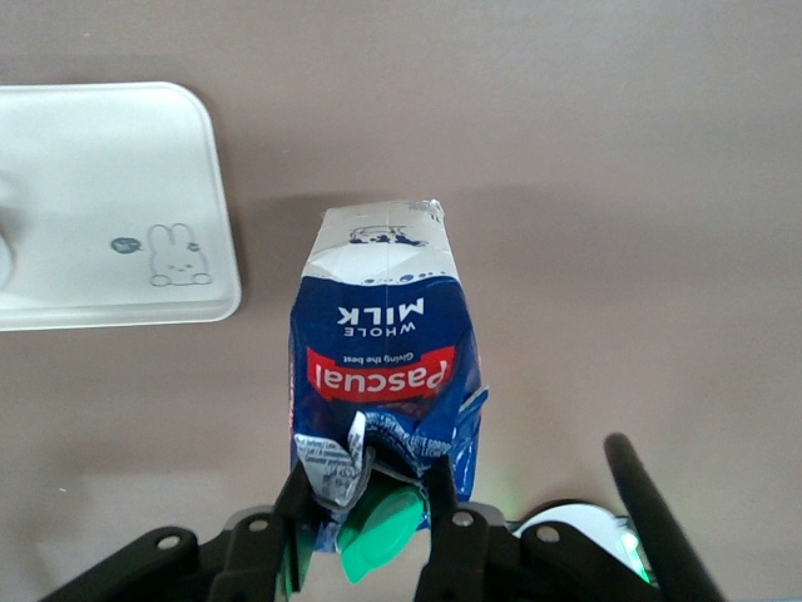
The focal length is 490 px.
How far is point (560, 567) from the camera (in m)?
0.10
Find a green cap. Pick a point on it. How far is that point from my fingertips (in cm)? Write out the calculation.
Where the fingertips would meet: pixel (372, 479), depth ≈ 16.4 cm
Green cap: pixel (380, 527), depth ≈ 14.1 cm
Ahead = object depth - fingertip depth = 14.1 - 16.4 = -2.3 cm
Right of the fingertips ≈ 0.4 cm
Down from the fingertips ≈ 0.6 cm
Straight-line distance = √(ahead² + right² + down²) = √((-2.3)² + 0.4² + 0.6²) = 2.4 cm
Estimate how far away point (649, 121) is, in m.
0.43
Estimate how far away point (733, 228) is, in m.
0.48
